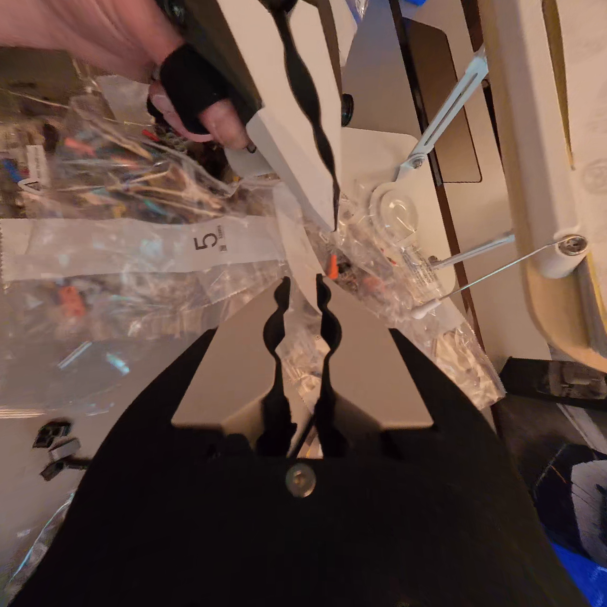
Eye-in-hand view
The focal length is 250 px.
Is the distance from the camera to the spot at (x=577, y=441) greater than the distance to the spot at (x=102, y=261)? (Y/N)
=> Y
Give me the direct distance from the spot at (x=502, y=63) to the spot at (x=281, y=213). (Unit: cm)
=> ~17.3 centimeters
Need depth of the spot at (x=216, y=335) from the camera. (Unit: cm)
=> ~9.0 centimeters
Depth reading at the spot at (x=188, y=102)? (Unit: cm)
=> ~11.3 centimeters
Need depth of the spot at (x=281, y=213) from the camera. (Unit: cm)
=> ~18.5 centimeters
